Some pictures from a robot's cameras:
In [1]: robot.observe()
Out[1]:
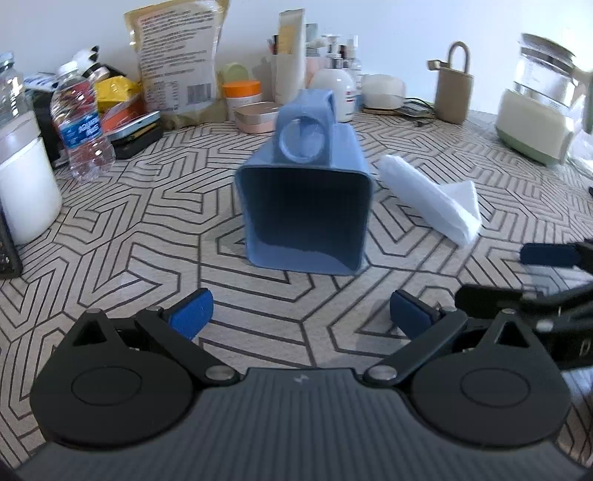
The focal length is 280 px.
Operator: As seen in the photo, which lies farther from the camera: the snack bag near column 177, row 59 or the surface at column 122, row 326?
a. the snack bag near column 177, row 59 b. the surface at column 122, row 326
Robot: a.
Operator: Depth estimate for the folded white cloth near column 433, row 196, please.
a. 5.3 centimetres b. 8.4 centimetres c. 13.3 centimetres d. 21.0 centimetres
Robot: d.
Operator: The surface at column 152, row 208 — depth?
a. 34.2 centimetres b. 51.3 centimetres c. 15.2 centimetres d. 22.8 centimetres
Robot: d.
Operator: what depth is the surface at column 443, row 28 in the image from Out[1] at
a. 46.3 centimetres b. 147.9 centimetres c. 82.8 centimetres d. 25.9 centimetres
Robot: a.
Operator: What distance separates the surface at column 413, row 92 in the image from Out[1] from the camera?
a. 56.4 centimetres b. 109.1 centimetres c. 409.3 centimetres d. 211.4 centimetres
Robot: a.
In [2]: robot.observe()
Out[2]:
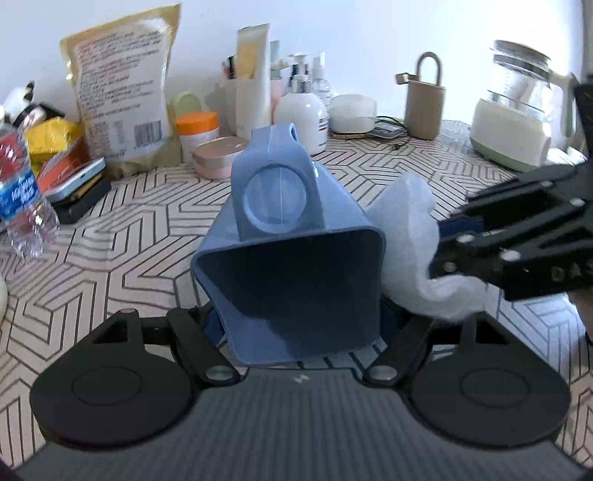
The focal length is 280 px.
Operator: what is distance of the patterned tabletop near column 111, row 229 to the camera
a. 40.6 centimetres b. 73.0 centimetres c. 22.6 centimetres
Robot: c.
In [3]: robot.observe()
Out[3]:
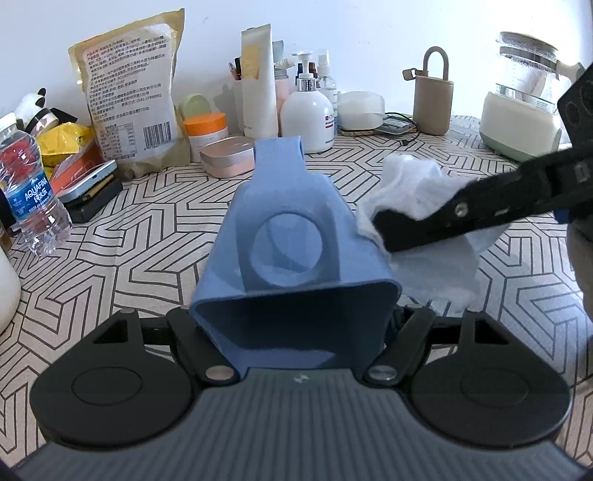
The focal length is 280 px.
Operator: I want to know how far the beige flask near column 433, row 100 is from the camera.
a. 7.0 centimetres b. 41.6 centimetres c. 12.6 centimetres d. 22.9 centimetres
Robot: b.
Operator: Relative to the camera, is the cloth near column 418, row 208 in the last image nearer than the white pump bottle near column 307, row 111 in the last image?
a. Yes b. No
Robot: a.
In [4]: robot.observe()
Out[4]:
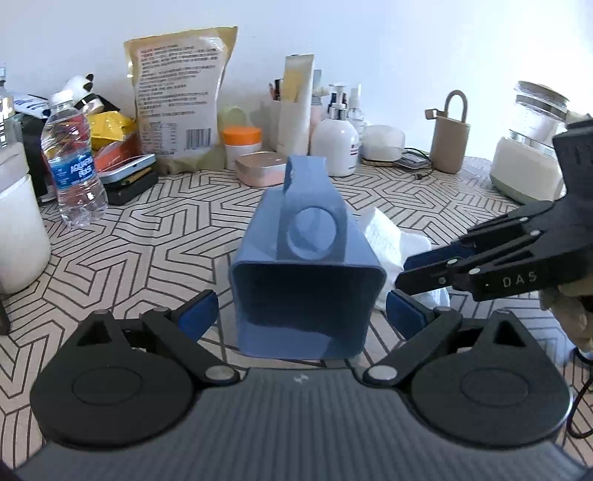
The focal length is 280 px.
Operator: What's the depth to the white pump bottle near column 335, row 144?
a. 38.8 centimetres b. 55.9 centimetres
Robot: a.
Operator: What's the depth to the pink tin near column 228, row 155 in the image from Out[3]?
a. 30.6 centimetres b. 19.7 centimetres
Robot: a.
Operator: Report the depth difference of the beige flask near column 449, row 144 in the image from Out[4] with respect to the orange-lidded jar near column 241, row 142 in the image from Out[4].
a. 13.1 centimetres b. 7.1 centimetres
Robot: b.
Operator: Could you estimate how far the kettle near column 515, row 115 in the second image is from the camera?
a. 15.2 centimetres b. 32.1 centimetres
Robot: b.
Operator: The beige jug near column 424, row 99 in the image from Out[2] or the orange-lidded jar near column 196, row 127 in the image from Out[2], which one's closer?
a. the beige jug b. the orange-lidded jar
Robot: b.
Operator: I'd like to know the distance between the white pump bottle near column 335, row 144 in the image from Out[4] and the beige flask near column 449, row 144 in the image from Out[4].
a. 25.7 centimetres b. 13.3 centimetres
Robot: a.
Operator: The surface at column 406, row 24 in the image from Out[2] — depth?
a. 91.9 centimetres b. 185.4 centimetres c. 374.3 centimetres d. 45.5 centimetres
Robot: d.
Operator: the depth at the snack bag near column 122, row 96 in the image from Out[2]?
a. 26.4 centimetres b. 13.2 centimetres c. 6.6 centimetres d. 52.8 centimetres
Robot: a.
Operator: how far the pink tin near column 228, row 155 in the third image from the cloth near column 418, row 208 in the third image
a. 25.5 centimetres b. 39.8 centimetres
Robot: a.
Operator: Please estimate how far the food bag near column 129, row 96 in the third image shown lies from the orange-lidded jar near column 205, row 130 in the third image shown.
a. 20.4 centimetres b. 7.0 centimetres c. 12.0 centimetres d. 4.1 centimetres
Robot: c.
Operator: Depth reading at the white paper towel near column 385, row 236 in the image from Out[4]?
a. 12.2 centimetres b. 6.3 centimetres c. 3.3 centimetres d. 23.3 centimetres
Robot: d.
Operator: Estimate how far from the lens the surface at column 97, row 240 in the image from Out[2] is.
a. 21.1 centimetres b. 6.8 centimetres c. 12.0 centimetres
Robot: a.
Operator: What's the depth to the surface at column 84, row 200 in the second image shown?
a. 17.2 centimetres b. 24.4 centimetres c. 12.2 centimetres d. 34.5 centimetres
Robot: b.
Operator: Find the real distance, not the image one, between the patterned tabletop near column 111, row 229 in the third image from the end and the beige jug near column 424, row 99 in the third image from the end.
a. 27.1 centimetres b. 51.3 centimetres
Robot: b.
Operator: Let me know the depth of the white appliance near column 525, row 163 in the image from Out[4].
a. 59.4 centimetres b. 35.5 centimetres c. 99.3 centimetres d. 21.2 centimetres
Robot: b.
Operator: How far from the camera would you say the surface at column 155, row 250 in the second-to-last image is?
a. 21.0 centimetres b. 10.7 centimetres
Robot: a.
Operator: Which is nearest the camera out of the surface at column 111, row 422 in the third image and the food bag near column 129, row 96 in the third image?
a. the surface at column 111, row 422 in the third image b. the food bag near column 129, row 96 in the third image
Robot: a.
